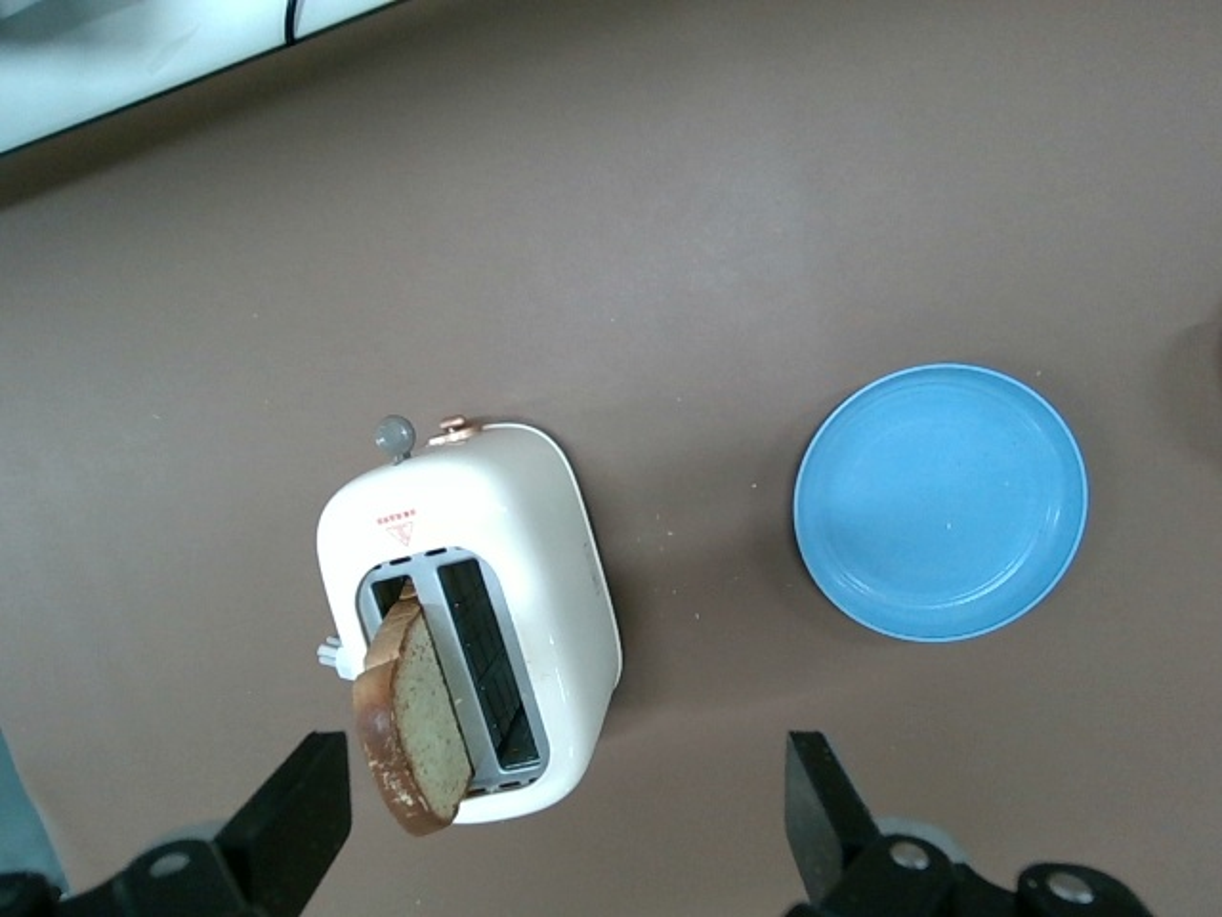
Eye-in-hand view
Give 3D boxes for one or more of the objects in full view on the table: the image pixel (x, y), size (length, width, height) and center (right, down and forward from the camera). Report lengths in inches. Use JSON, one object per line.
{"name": "blue plate", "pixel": [944, 503], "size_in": [7.7, 7.6, 0.6], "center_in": [9.2, 1.3, 20.8]}

